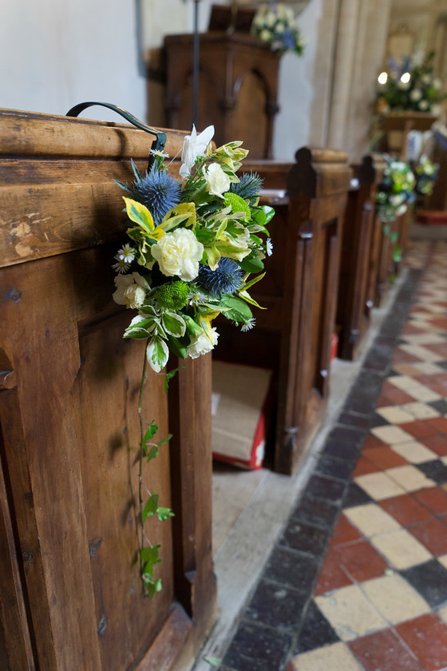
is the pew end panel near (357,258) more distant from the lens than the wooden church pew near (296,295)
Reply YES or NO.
YES.
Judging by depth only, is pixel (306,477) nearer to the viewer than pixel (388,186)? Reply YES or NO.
YES.
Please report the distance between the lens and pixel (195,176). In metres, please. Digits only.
1.21
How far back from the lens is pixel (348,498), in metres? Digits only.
2.14
